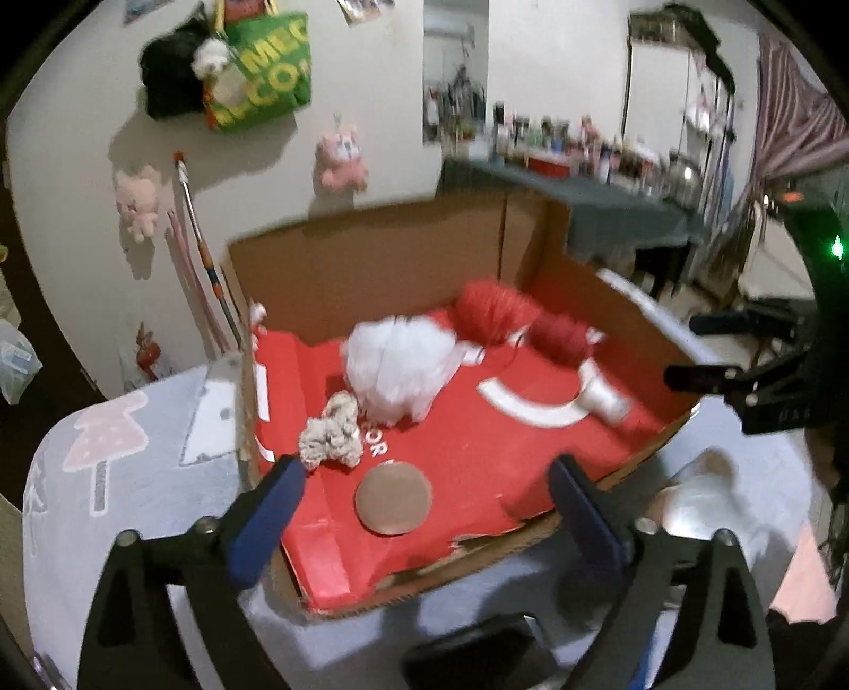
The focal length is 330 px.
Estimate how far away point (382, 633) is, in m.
0.15
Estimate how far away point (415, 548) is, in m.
0.19
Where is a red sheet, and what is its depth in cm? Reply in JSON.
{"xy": [484, 463], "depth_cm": 24.0}
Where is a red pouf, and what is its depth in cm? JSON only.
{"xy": [491, 310], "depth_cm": 31.2}
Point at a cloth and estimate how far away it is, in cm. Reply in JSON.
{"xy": [487, 595], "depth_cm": 17.1}
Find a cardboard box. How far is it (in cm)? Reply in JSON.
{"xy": [322, 276], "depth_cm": 29.2}
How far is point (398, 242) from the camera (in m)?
0.30
